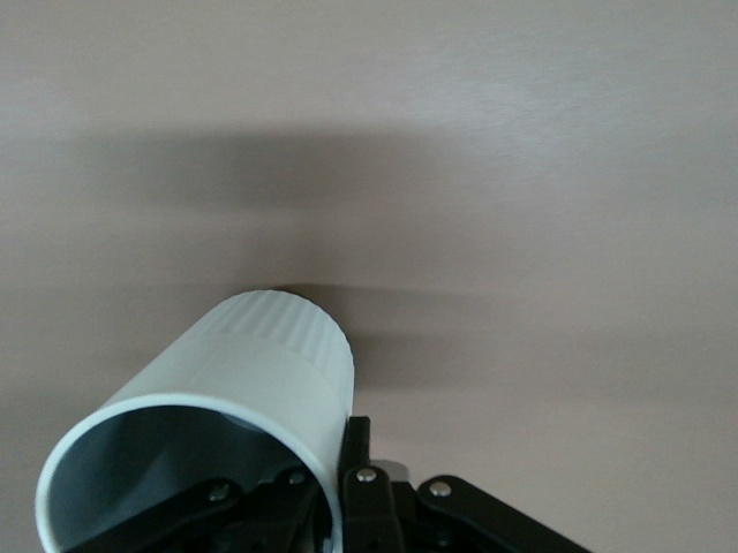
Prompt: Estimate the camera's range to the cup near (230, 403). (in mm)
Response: 115

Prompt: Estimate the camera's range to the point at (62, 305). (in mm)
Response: 215

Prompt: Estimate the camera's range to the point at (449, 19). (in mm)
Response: 168

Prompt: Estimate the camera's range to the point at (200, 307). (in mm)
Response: 211

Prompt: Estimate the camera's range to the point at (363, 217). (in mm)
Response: 193

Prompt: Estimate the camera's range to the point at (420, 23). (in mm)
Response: 169

